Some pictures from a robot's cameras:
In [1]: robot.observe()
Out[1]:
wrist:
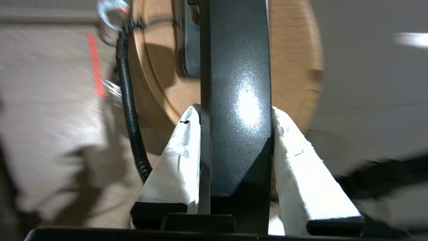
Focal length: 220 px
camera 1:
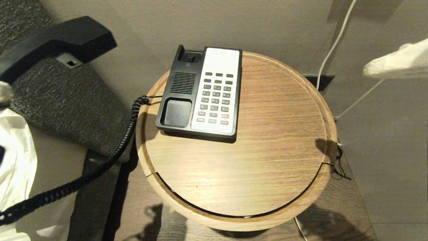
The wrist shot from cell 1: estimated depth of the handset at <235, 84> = 3.8 in.
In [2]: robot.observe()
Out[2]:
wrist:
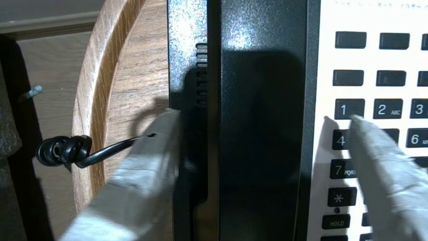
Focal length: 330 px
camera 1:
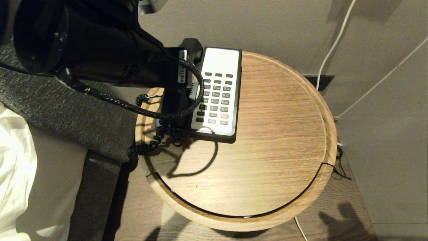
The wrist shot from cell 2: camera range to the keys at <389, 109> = 6.0 in.
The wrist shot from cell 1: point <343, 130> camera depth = 35.8 in.
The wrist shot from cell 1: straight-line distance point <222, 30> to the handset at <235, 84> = 1.0 in.
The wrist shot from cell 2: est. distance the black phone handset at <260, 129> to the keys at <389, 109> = 3.4 in.
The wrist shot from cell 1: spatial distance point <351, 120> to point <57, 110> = 44.0 in.
